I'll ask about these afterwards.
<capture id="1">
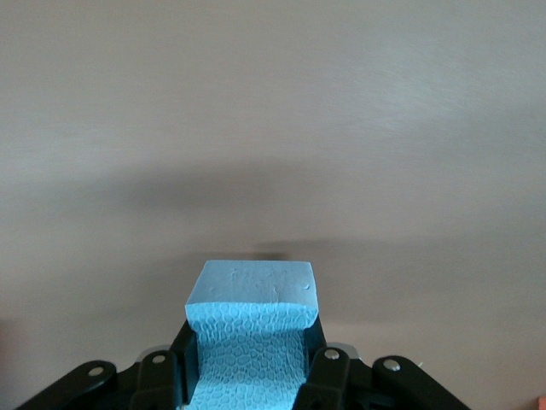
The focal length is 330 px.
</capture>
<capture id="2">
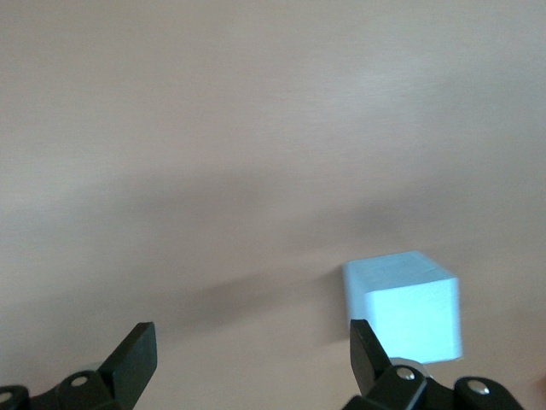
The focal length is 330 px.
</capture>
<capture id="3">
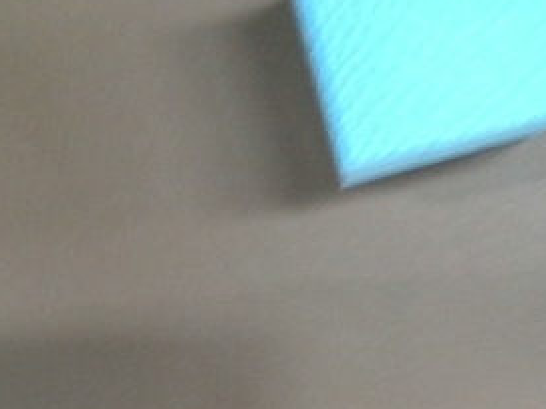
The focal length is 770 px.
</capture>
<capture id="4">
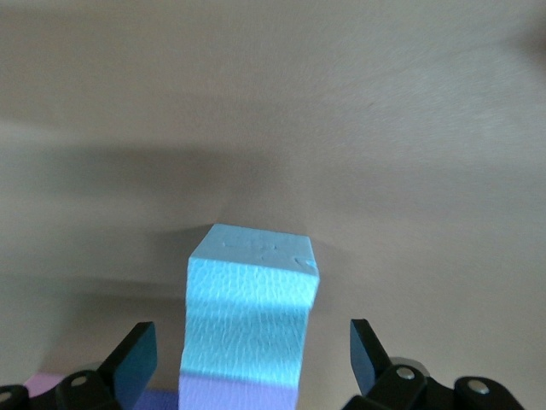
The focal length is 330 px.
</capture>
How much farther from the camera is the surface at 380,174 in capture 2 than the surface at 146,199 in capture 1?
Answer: 4 centimetres.
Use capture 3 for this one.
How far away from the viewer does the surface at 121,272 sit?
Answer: 24 centimetres.
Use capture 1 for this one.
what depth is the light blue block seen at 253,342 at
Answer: 14 centimetres.
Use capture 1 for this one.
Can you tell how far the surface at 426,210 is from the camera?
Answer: 22 centimetres.
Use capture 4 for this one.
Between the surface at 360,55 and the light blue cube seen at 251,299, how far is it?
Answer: 14 centimetres.
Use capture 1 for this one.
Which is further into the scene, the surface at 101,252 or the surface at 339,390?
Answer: The surface at 101,252.
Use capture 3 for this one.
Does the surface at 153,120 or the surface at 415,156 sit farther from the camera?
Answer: The surface at 153,120.
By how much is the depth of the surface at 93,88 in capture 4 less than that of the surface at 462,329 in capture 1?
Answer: 4 centimetres.
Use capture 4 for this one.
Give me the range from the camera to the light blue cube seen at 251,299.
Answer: 15 centimetres.
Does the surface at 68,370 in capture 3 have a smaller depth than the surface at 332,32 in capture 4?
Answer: No.
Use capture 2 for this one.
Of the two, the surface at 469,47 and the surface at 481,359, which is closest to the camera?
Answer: The surface at 469,47.
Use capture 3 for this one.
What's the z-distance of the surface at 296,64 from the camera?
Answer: 23 centimetres.
